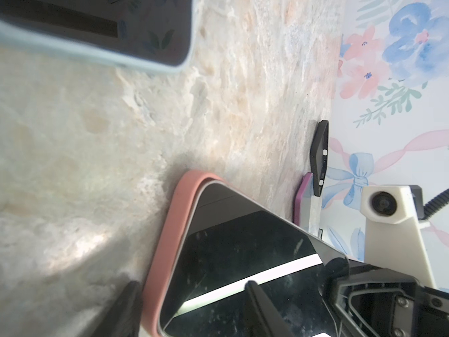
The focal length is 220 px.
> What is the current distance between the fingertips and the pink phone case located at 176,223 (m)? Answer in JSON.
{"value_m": 0.027}
